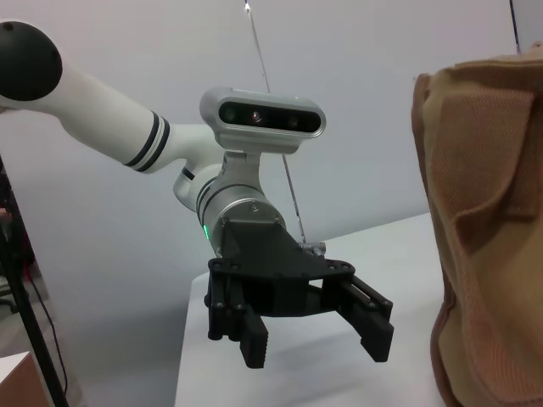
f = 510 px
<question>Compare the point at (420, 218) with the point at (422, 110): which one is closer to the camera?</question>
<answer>The point at (422, 110) is nearer.</answer>
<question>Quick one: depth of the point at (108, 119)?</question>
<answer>It's about 46.3 centimetres away.</answer>
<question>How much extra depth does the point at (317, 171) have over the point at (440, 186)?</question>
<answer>Just about 54.7 centimetres.</answer>
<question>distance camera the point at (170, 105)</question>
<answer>79.2 centimetres, roughly.</answer>
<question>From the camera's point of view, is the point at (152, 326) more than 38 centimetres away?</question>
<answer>yes</answer>
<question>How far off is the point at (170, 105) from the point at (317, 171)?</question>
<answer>Roughly 25.3 centimetres.</answer>
